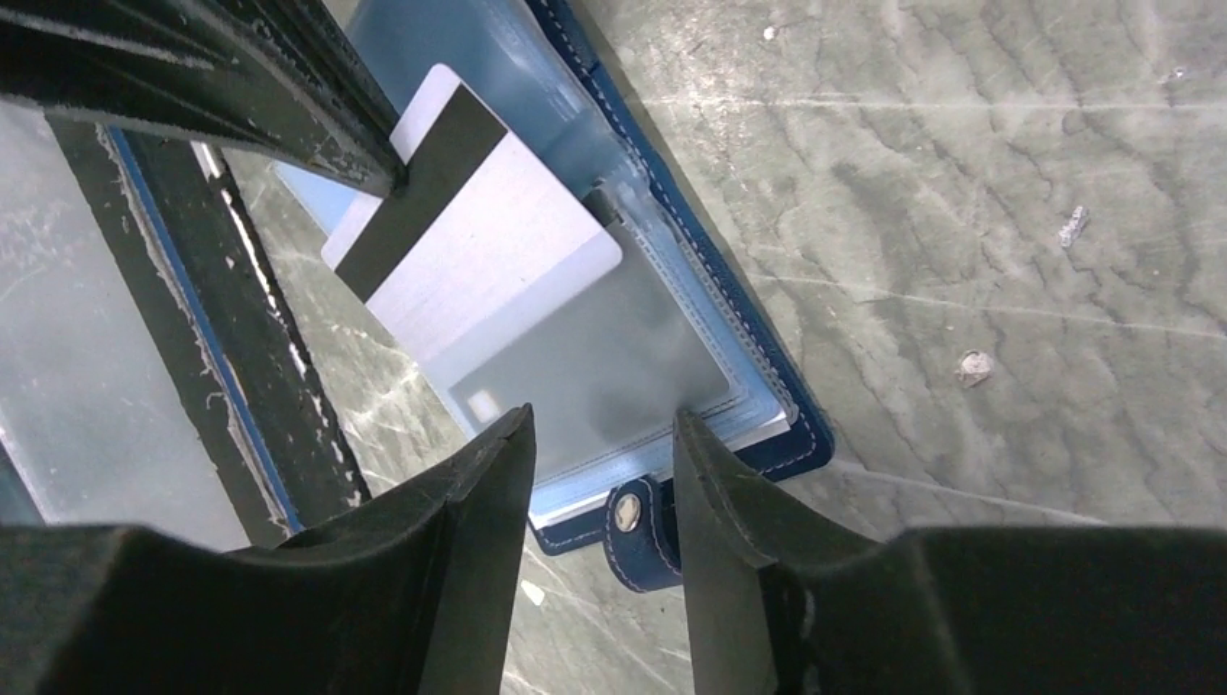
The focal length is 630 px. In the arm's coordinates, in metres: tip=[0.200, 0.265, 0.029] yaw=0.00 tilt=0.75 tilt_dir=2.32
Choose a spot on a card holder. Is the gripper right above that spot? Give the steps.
Card holder: at (508, 42)
Spot straight below the gripper: (628, 404)
Gap right in the image ≈ -0.025 m
Gap up in the image ≈ 0.083 m
Image right, in the arm's axes = (cos(yaw), sin(yaw)) = (cos(0.00), sin(0.00)) = (1.000, 0.000)
Image up, in the arm's axes = (-sin(yaw), cos(yaw)) = (0.000, 1.000)
Move = gap right * image right + gap up * image up = -0.025 * (1.000, 0.000) + 0.083 * (0.000, 1.000) = (-0.025, 0.083) m
New position = tip + move = (0.200, 0.265) + (-0.025, 0.083) = (0.175, 0.348) m
Distance to move = sqrt((-0.025)^2 + 0.083^2) = 0.087 m
Lined up (within 0.02 m)? 0.087 >= 0.02, so no
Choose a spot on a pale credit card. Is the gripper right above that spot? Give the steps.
Pale credit card: at (462, 254)
Spot straight below the gripper: (628, 404)
Gap right in the image ≈ -0.036 m
Gap up in the image ≈ 0.037 m
Image right, in the arm's axes = (cos(yaw), sin(yaw)) = (cos(0.00), sin(0.00)) = (1.000, 0.000)
Image up, in the arm's axes = (-sin(yaw), cos(yaw)) = (0.000, 1.000)
Move = gap right * image right + gap up * image up = -0.036 * (1.000, 0.000) + 0.037 * (0.000, 1.000) = (-0.036, 0.037) m
New position = tip + move = (0.200, 0.265) + (-0.036, 0.037) = (0.164, 0.302) m
Distance to move = sqrt((-0.036)^2 + 0.037^2) = 0.052 m
Lined up (within 0.02 m)? 0.052 >= 0.02, so no
